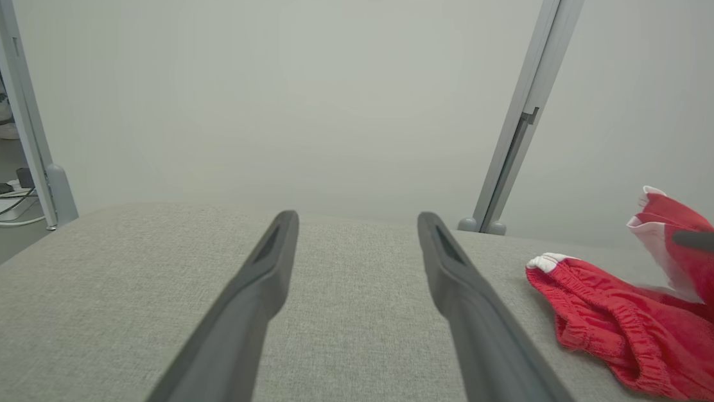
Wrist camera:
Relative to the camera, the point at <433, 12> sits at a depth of 54.2 centimeters.
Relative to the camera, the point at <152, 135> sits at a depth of 68.2 centimeters.
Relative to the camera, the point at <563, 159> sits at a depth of 64.6 centimeters.
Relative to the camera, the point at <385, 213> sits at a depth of 72.7 centimeters.
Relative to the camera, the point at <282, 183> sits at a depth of 71.3 centimeters.
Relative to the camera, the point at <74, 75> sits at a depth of 63.4 centimeters.
